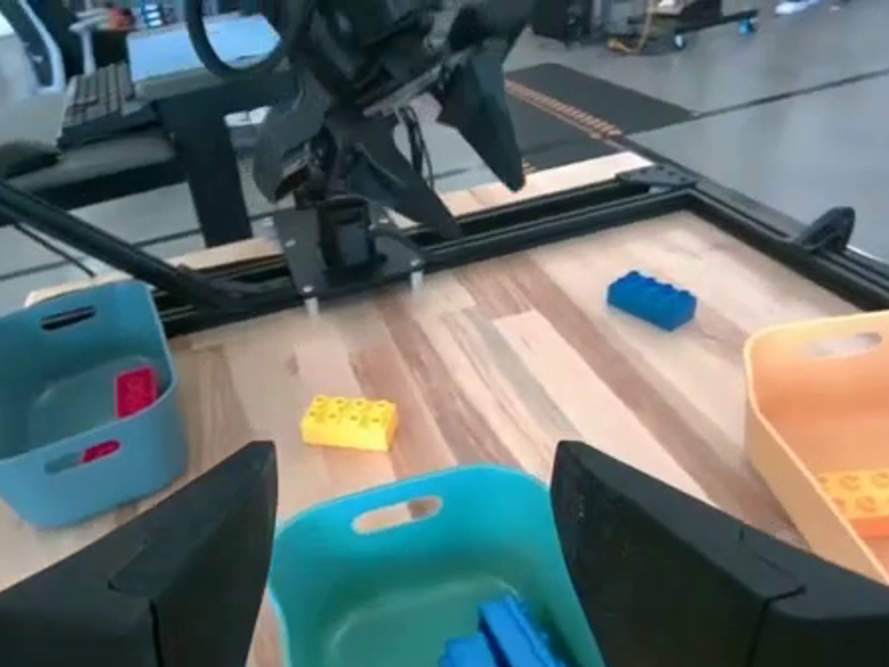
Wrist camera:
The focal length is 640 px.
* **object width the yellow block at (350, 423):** 3.5 cm.
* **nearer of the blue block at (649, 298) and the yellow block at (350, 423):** The yellow block.
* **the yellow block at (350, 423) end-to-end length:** 6.8 cm.
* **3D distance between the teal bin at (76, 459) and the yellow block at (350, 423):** 18.2 cm.
